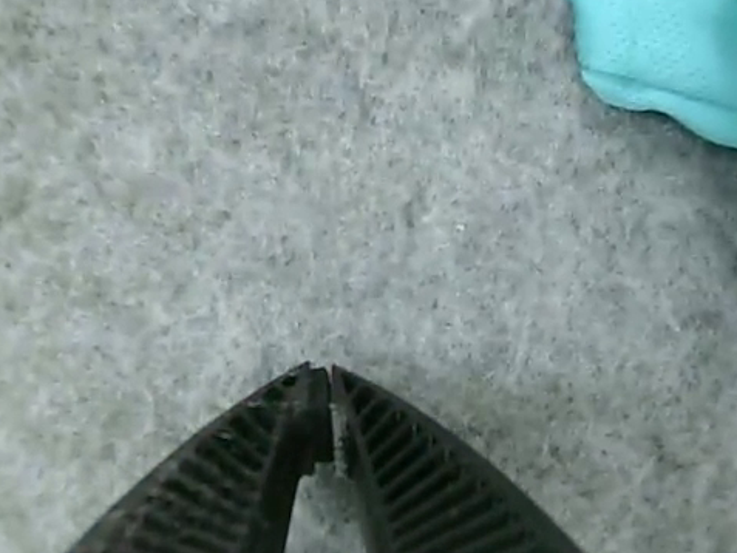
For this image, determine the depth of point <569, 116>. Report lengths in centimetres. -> 14.3
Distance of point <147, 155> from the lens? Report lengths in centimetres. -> 13.7
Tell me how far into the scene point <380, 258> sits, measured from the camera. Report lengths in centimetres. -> 13.8
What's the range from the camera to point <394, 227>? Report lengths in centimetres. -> 13.9
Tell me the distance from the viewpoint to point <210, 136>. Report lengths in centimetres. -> 13.8
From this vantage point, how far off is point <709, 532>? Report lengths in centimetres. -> 13.9
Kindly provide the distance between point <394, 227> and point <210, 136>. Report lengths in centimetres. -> 4.0
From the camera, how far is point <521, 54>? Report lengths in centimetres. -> 14.3
